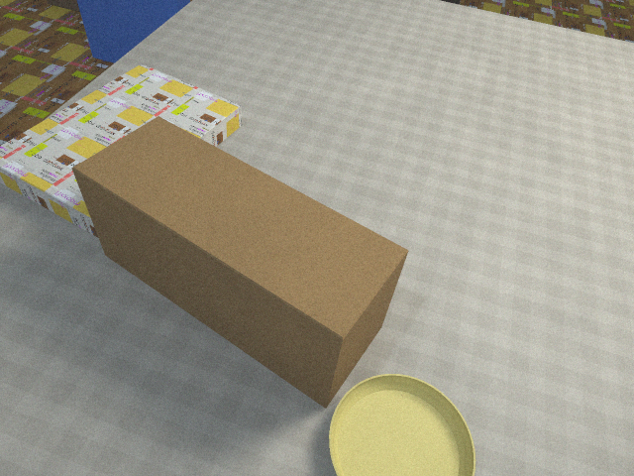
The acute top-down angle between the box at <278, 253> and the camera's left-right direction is 34°.
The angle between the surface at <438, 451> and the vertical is 90°.
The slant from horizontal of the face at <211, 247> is 1°.
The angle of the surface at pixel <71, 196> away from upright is 90°.
